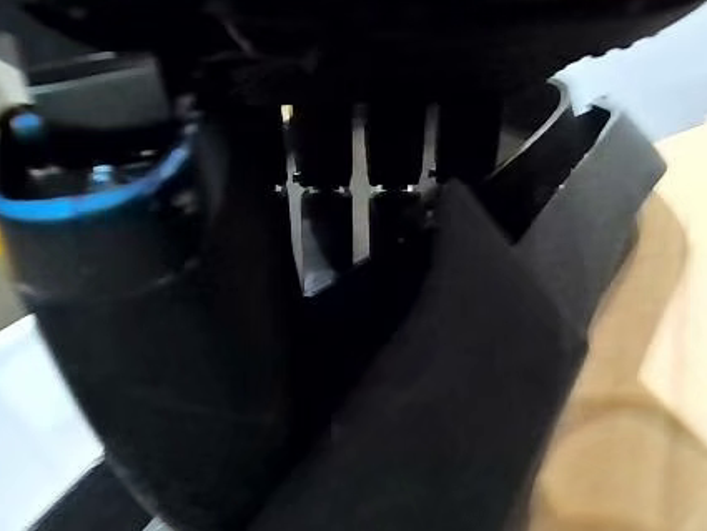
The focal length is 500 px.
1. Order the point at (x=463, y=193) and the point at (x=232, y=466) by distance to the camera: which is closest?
The point at (x=232, y=466).
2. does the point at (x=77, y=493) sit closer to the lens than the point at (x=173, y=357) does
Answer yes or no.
no
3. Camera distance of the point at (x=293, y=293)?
2.8 inches or so.
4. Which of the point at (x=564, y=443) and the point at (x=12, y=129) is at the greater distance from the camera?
My answer is the point at (x=564, y=443).
